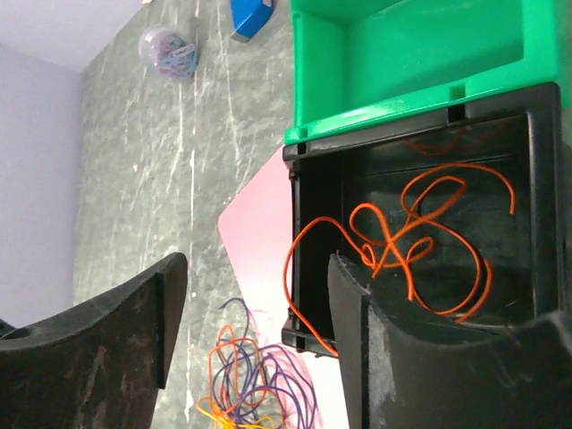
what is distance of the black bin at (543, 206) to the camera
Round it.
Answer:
14 cm
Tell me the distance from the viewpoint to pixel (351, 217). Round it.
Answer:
29 cm
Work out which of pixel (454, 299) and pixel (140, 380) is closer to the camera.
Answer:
Pixel (140, 380)
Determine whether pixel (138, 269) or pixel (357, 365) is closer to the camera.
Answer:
Pixel (357, 365)
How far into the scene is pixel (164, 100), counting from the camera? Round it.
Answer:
55 cm
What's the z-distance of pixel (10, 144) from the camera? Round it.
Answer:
78 cm
